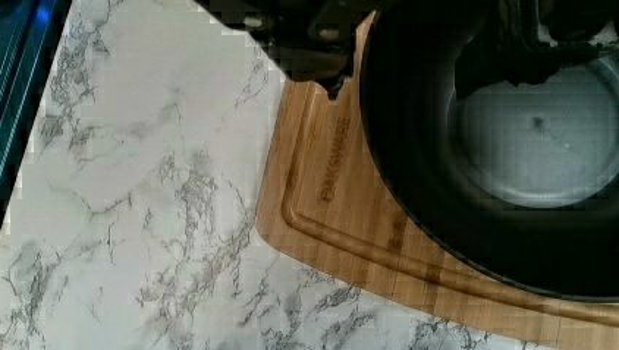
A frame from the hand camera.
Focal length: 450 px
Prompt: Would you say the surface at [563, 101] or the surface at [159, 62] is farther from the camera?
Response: surface at [159, 62]

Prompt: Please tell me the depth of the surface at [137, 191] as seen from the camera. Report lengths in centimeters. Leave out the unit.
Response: 30.8

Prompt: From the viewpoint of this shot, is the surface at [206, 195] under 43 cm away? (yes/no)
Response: yes

